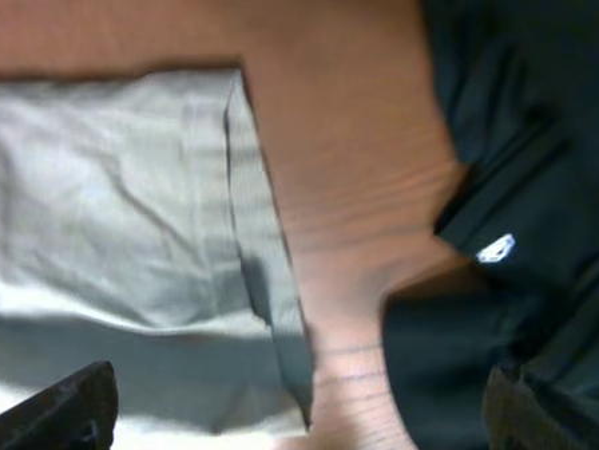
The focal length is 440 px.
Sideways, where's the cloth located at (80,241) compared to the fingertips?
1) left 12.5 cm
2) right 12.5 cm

1) left 12.5 cm

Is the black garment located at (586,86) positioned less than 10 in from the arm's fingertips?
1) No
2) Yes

2) Yes

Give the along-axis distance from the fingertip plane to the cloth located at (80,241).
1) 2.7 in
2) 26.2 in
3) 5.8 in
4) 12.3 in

3) 5.8 in

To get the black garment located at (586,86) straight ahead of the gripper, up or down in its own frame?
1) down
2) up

2) up

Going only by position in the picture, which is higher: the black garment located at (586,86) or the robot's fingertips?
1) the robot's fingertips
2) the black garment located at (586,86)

2) the black garment located at (586,86)

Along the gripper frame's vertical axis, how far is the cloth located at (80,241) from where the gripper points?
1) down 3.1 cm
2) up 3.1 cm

1) down 3.1 cm

